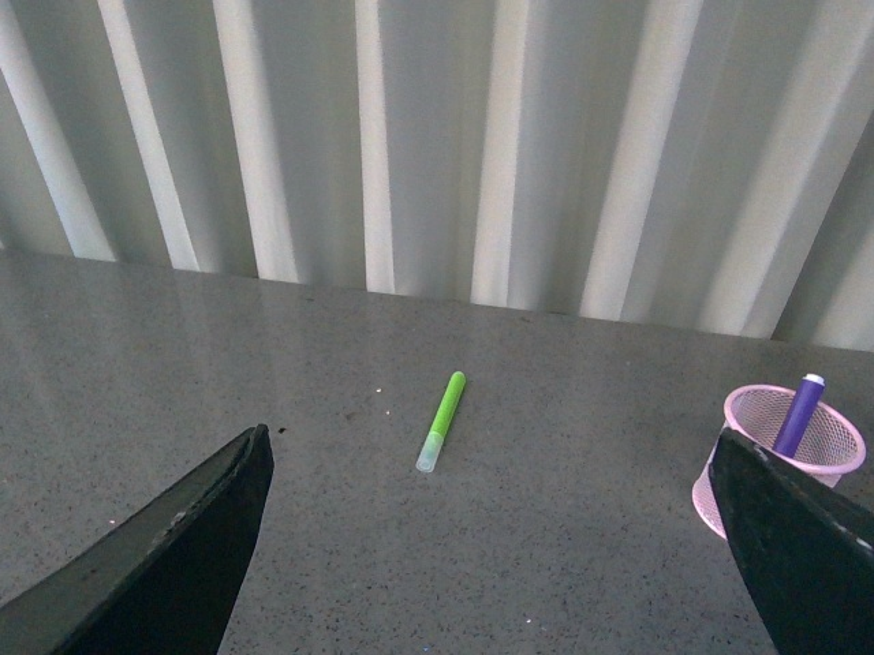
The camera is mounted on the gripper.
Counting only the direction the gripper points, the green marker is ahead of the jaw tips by 30.8 cm.
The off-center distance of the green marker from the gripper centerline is 0.7 cm to the left.
